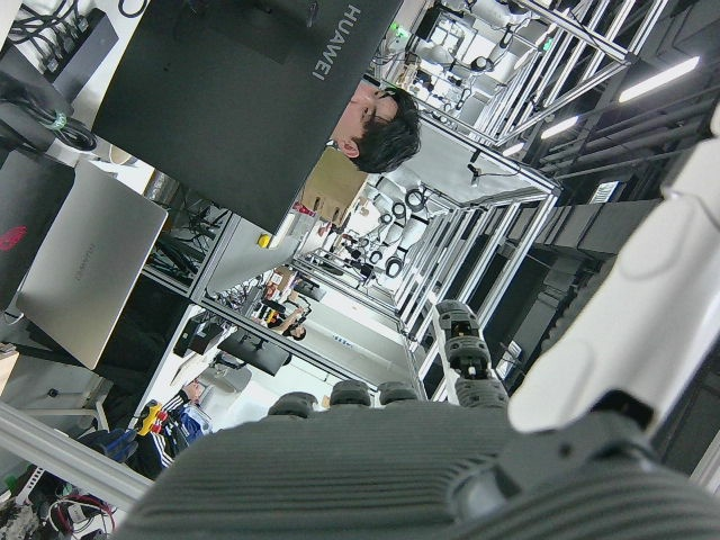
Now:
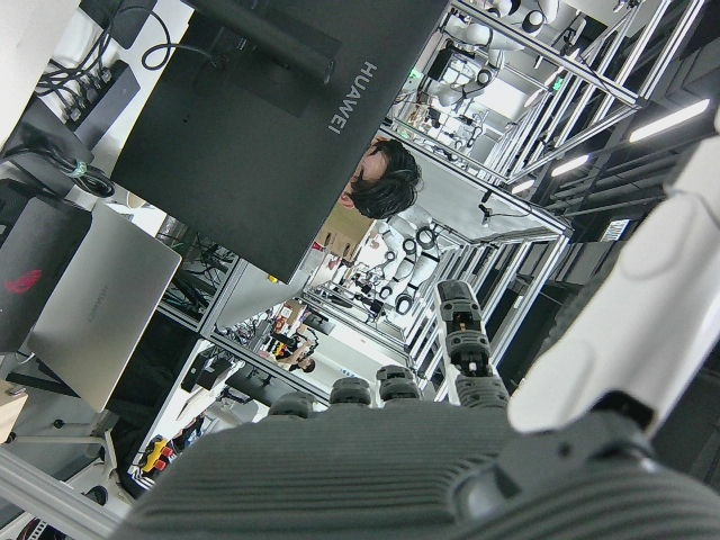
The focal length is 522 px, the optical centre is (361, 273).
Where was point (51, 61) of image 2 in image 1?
[23, 6]
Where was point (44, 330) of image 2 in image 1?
[32, 288]
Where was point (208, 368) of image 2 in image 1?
[200, 333]
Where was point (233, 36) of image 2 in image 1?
out of view
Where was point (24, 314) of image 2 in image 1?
[10, 272]
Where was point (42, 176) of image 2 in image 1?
[21, 128]
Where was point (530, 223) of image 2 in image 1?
[519, 183]
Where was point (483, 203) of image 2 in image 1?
[472, 162]
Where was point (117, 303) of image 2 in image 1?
[104, 260]
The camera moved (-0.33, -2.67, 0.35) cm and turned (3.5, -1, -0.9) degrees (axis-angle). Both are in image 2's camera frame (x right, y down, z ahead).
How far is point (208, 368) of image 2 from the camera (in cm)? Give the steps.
In image 1: (200, 333)
Lens distortion: small
With the camera's turn undone = (200, 333) rotated by (-3.5, 1, 0.9) degrees = (207, 363)
Parallax in y = 363 - 368 = -5 px, too small to triangulate
Estimated depth ~ 233.9 cm
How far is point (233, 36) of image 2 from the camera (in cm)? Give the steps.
In image 1: out of view, so can't triangulate
Estimated depth ~ 73.6 cm
